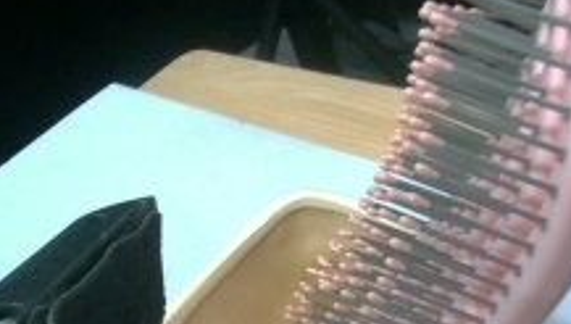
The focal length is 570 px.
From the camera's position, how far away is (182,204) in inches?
15.93

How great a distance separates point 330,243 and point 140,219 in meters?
0.131

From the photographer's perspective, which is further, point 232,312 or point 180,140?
point 180,140

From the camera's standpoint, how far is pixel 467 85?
79 mm

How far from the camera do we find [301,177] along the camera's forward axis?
38.2cm

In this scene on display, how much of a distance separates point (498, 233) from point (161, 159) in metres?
0.399

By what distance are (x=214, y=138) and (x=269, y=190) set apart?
9.3 cm

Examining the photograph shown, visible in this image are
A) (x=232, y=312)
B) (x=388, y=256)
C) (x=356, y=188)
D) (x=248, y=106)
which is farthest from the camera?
(x=248, y=106)

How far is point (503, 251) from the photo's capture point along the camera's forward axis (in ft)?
0.261

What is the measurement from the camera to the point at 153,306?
3.40 inches

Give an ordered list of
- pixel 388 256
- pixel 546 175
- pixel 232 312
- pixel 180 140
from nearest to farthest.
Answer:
pixel 546 175
pixel 388 256
pixel 232 312
pixel 180 140

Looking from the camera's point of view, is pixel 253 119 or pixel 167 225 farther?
pixel 253 119

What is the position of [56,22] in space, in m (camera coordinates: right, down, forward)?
(-0.452, -0.276, 1.206)

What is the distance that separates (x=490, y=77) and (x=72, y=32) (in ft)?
4.169

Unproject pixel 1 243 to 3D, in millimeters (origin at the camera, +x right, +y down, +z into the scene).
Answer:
(-209, 61, 442)

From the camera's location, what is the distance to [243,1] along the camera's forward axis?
155.8 centimetres

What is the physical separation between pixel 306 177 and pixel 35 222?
0.217 m

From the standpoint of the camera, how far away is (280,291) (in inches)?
8.31

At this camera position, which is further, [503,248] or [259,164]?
[259,164]

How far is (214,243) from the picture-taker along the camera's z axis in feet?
1.191

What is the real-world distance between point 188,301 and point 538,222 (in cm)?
13.2

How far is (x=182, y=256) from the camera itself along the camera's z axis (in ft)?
1.195

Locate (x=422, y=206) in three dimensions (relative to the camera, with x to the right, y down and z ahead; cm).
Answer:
(2.2, 0.7, 8.8)
